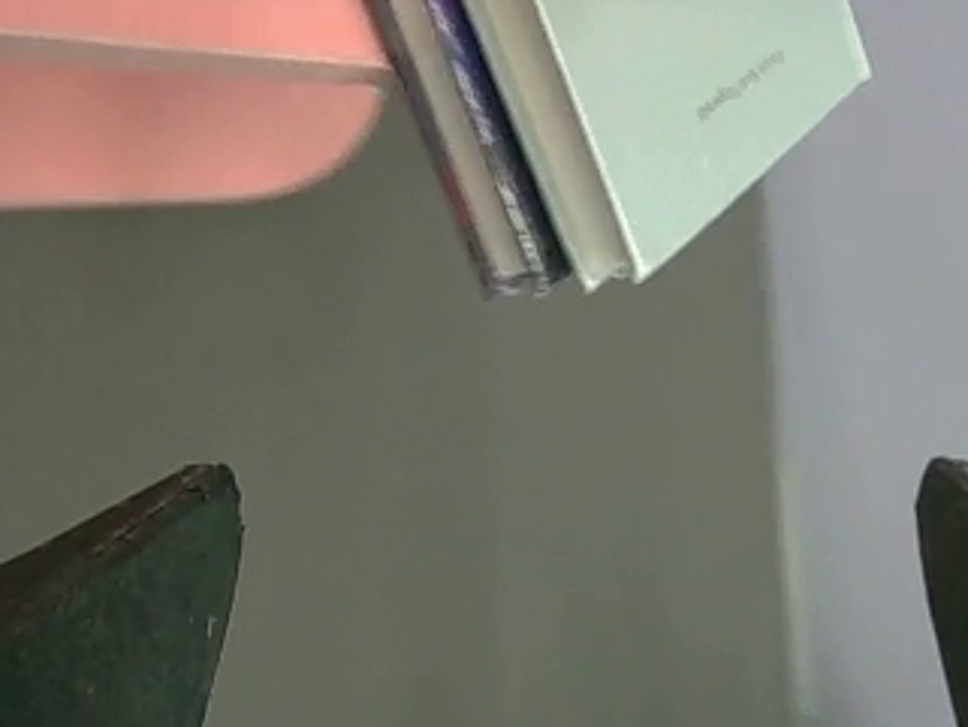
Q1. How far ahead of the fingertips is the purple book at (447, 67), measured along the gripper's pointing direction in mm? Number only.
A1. 122

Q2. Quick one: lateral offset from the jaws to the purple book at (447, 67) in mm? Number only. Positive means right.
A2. -27

